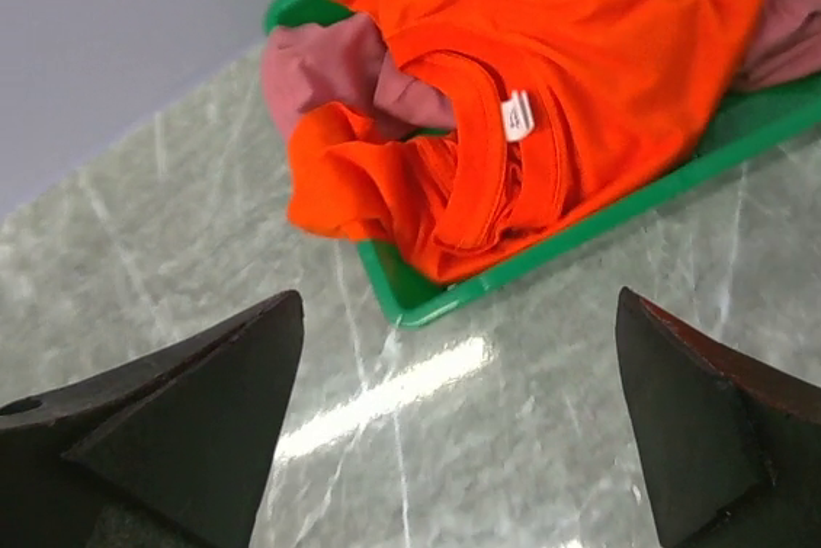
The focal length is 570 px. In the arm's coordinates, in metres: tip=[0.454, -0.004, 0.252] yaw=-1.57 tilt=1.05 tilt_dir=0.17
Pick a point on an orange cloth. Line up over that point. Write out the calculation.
Orange cloth: pixel (605, 2)
Going straight down, the gripper lands at: (572, 316)
Gap right in the picture: about 0.032 m
Gap up in the picture: about 0.171 m
Picture right, in the arm's axes = (cos(yaw), sin(yaw)) = (cos(-1.57), sin(-1.57)) = (0.001, -1.000)
Picture up, in the arm's axes = (-sin(yaw), cos(yaw)) = (1.000, 0.001)
Move = gap right * picture right + gap up * picture up = 0.032 * (0.001, -1.000) + 0.171 * (1.000, 0.001) = (0.171, -0.032) m
Goal = tip + move = (0.454, -0.004) + (0.171, -0.032) = (0.625, -0.036) m
Distance to move = sqrt(0.171^2 + (-0.032)^2) = 0.174 m
Lined up already (within 0.02 m)? 0.174 >= 0.02, so no
